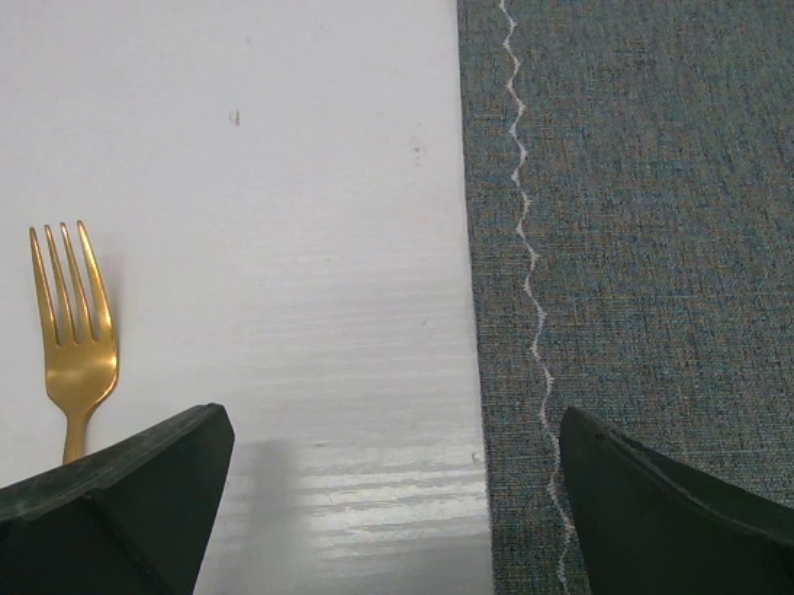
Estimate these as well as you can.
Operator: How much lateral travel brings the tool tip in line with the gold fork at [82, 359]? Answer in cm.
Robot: I'd say 11.0 cm left.
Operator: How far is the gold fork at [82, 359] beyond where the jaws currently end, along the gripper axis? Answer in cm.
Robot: Close to 3.9 cm.
